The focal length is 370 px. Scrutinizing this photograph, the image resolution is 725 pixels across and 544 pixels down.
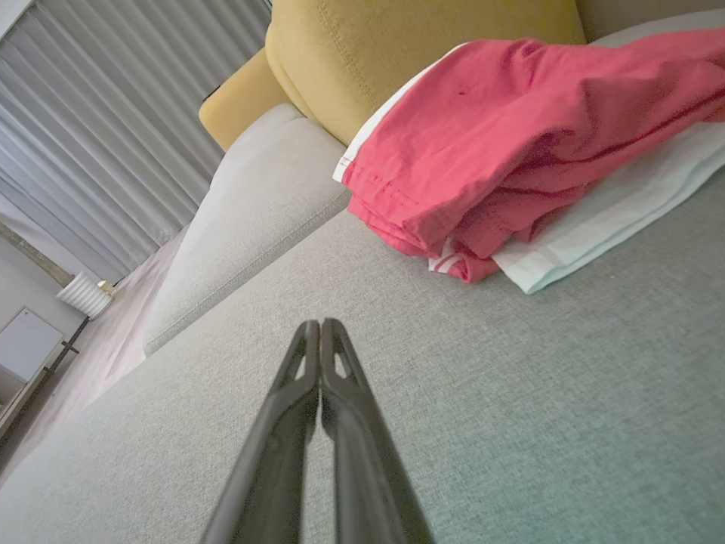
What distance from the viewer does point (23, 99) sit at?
2924 mm

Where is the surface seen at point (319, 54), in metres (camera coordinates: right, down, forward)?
(-0.060, -0.298, 0.527)

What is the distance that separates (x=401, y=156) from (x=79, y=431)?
0.49 metres

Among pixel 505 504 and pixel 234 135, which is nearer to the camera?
pixel 505 504

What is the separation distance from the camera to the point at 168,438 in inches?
10.63

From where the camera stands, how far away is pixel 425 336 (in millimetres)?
210

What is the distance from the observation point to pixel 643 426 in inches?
5.34

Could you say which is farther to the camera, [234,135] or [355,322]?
[234,135]

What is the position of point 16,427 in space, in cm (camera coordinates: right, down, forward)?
(-226.9, 101.5, 207.8)

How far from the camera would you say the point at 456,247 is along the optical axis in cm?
23.5

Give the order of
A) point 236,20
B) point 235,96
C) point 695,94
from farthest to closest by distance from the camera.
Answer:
point 236,20 → point 235,96 → point 695,94

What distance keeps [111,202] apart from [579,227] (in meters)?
4.19

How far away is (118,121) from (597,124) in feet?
13.15

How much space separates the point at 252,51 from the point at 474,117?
144.21 inches

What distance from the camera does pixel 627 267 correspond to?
18.1 centimetres

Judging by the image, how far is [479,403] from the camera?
169 mm

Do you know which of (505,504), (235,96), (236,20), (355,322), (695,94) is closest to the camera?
(505,504)

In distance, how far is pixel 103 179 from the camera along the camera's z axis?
3.34 m

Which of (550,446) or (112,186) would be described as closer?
(550,446)

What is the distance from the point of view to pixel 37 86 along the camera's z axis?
2920 mm

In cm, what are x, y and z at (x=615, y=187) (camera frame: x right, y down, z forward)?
(12.8, -4.3, 20.6)

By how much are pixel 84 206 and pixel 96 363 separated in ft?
6.98

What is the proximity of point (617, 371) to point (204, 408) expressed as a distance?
26.1 cm
